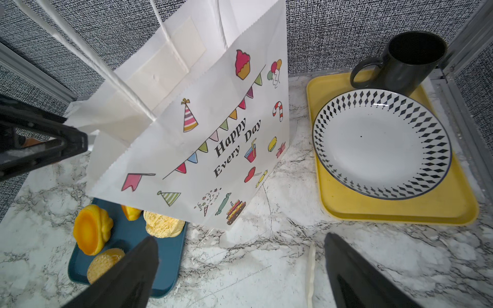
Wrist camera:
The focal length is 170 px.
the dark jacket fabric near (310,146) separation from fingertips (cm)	Not in this picture.
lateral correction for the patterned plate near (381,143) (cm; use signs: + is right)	27.1
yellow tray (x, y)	(395,213)
